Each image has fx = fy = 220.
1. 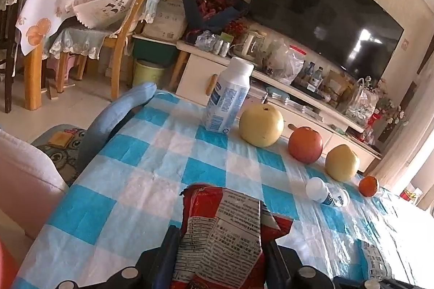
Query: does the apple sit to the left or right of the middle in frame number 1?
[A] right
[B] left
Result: [A] right
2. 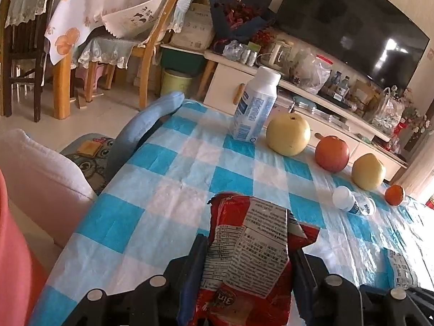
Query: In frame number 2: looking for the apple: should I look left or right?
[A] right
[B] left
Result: [A] right
